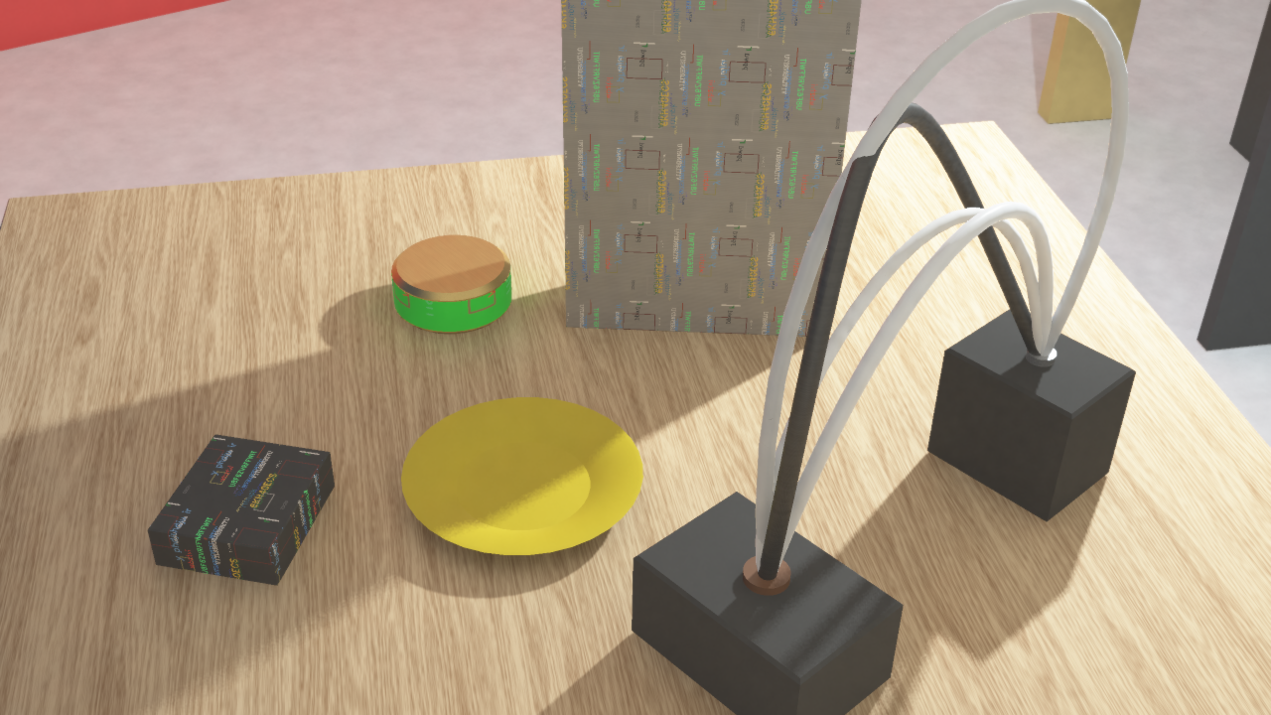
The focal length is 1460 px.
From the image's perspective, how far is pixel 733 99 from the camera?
3.046 ft

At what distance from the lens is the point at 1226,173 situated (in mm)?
2813

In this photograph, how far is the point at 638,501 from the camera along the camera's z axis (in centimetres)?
89.1

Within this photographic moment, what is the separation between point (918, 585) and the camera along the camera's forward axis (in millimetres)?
837

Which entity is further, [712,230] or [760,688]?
[712,230]

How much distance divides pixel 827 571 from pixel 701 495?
15.1cm

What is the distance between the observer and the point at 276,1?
341.2cm

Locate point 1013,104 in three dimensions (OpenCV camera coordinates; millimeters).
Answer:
(787, -527, 3037)

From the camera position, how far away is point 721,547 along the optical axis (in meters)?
0.775

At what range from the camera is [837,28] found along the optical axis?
2.942 feet

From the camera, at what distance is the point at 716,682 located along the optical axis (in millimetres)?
758

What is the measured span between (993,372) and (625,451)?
0.750 ft

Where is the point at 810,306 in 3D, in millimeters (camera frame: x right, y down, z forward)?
(123, -36, 1019)

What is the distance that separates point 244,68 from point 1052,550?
2.609 metres

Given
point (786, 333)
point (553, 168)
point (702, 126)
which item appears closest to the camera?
point (786, 333)

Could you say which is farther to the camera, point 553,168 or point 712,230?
point 553,168

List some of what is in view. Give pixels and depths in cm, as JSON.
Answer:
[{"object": "can", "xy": [452, 284], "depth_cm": 101.9}]

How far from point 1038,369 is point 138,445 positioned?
561mm
